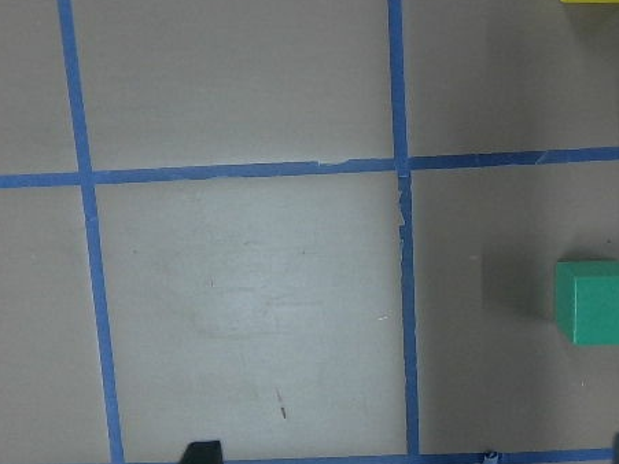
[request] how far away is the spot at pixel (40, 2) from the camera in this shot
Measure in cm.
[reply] 48.1
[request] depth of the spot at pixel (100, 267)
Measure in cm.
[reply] 51.3
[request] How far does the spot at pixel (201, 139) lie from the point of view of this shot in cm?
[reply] 48.6
